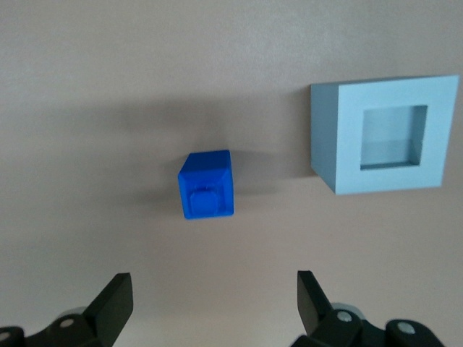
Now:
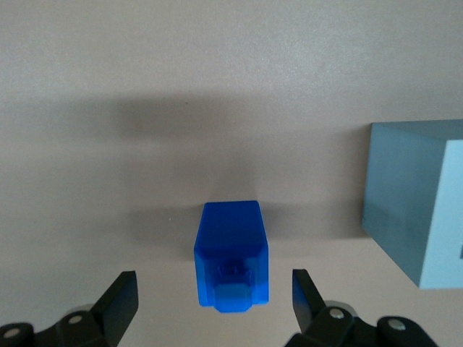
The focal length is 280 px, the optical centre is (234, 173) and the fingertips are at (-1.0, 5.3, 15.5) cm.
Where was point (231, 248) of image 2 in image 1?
[203, 172]
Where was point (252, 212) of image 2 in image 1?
[222, 156]
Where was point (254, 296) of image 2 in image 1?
[219, 202]
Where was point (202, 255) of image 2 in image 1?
[184, 178]
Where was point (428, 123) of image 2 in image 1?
[348, 81]
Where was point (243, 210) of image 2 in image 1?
[216, 155]
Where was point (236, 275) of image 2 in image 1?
[207, 189]
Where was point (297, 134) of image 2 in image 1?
[255, 96]
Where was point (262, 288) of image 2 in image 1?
[226, 199]
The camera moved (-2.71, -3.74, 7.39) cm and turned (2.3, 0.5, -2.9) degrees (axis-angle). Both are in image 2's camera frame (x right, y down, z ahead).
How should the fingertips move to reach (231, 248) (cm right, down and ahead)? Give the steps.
Same point in image 1: (203, 172)
Lens distortion: small
Corrected for the turn = (203, 172) rotated by (-2.3, -0.5, 2.9) degrees = (200, 182)
Disparity in y = 182 - 248 = -66 px
Pixels from centre = 182 - 173 = 9 px
Depth = (focal length · move down - pixels from centre · move ahead) / disparity = (280 · (-3.74) - 9 · 7.39) / (-66) = (-1047.2 - 66.51) / (-66) = -1113.71 / (-66) = 16.9 cm
Right of the camera = (x - centre x) · depth / focal length = (231 - 234) · 16.9 / 280 = -0.2 cm
Down from the camera = (y - centre y) · depth / focal length = (248 - 173) · 16.9 / 280 = 4.5 cm
From the fingertips = (right, down, depth) - fingertips = (-0.2, 4.5, 16.9) - (-1.0, 5.3, 15.5) = (0.8, -0.8, 1.4) cm
Between the fingers? no
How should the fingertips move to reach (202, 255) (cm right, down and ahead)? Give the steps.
Same point in image 1: (184, 178)
Lens distortion: small
Corrected for the turn = (184, 178) rotated by (-2.3, -0.5, 2.9) degrees = (181, 187)
Disparity in y = 187 - 255 = -68 px
Pixels from centre = 187 - 173 = 14 px
Depth = (focal length · move down - pixels from centre · move ahead) / disparity = (280 · (-3.74) - 14 · 7.39) / (-68) = (-1047.2 - 103.46) / (-68) = -1150.66 / (-68) = 16.9 cm
Right of the camera = (x - centre x) · depth / focal length = (202 - 234) · 16.9 / 280 = -1.9 cm
Down from the camera = (y - centre y) · depth / focal length = (255 - 173) · 16.9 / 280 = 4.9 cm
From the fingertips = (right, down, depth) - fingertips = (-1.9, 4.9, 16.9) - (-1.0, 5.3, 15.5) = (-0.9, -0.4, 1.4) cm
Between the fingers? maybe
